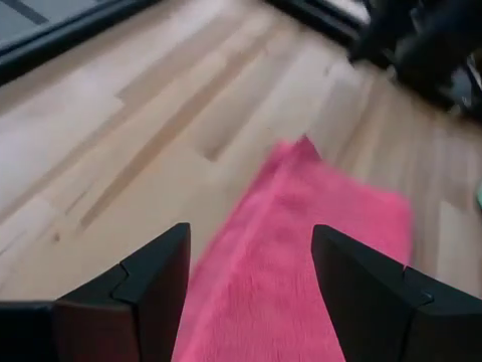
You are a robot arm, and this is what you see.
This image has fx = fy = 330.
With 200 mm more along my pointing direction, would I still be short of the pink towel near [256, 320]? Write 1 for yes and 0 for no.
0
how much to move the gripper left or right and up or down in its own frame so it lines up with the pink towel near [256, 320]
right: 8 mm / down: 104 mm
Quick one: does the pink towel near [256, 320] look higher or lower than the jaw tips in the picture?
lower
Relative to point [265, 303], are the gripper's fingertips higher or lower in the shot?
higher
